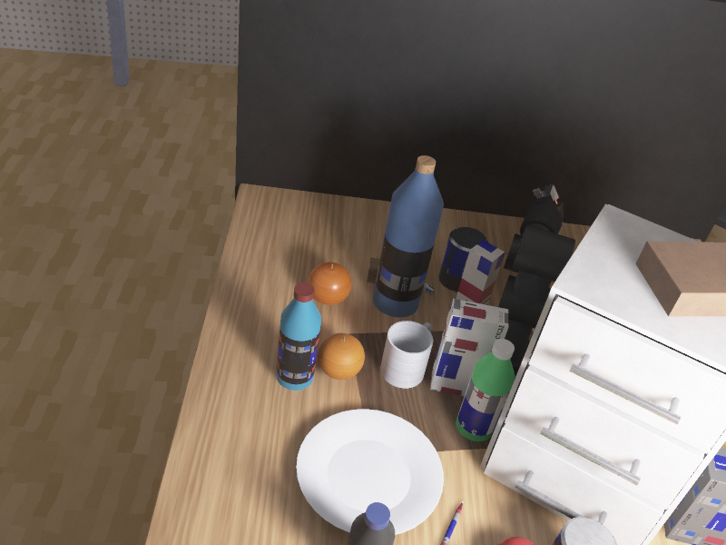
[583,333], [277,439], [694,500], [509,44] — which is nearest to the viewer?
[583,333]

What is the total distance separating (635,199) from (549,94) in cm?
33.4

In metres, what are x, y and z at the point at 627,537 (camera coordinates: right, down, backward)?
(0.367, 0.367, -1.032)

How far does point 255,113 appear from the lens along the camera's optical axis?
4.941 feet

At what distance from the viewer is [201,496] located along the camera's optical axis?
1.043m

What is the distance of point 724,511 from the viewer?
102.6 centimetres

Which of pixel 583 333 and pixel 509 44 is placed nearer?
pixel 583 333

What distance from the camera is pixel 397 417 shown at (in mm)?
1166

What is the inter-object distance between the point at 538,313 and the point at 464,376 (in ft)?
0.514

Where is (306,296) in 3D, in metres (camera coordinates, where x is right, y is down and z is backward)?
(-0.083, 0.035, -1.093)

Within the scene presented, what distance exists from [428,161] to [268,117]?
17.87 inches

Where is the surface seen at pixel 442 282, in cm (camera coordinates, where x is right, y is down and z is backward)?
(15.4, 2.0, -144.2)

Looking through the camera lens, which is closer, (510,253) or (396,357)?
(396,357)

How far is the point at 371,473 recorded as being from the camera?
43.37 inches

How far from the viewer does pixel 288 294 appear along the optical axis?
137.3 centimetres

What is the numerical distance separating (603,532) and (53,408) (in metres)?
1.537

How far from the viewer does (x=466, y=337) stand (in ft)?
3.789

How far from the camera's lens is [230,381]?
1202 mm

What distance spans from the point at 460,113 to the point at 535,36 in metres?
0.205

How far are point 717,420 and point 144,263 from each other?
1.973m

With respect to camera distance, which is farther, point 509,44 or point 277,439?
point 509,44

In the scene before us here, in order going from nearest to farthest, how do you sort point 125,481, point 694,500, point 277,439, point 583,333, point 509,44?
point 583,333
point 694,500
point 277,439
point 509,44
point 125,481

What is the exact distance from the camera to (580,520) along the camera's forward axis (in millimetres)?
966
